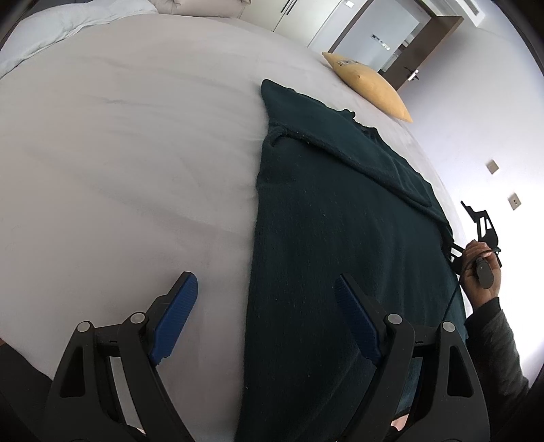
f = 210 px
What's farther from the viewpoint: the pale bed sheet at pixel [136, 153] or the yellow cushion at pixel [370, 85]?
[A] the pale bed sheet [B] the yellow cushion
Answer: B
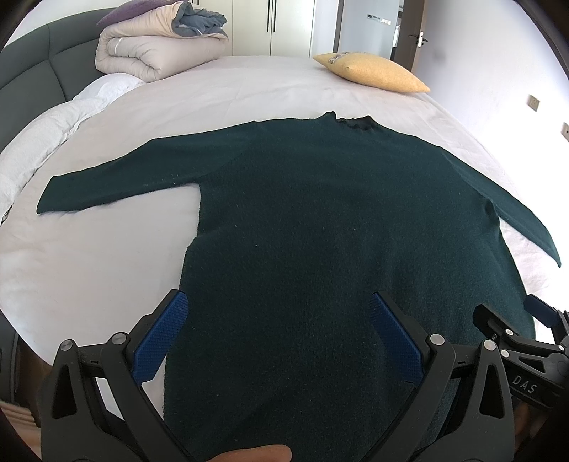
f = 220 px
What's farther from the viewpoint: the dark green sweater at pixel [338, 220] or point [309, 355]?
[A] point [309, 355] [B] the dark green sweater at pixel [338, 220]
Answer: B
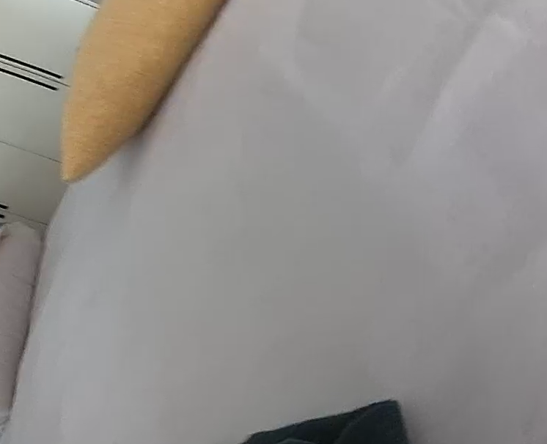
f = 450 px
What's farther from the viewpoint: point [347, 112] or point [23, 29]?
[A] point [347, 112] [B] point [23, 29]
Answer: B
